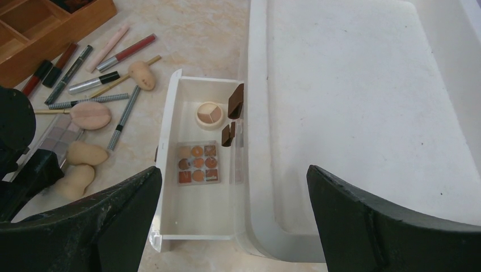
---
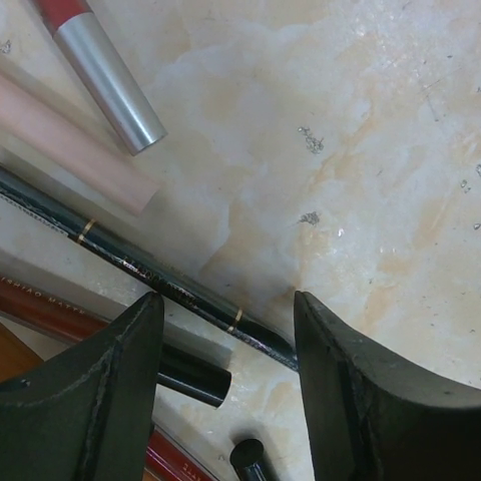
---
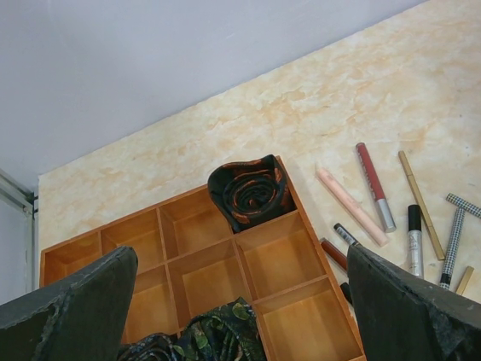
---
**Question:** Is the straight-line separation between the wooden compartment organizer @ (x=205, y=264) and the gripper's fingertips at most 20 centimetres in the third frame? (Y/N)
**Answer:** N

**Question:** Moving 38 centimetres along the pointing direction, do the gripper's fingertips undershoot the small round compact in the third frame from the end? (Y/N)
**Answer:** N

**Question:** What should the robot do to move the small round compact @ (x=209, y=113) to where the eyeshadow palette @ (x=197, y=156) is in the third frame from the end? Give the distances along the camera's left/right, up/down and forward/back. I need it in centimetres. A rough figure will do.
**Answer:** left 2, down 7, back 3

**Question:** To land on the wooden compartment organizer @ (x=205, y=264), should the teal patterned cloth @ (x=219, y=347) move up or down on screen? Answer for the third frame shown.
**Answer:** up

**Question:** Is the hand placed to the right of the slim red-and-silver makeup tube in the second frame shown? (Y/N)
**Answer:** Y

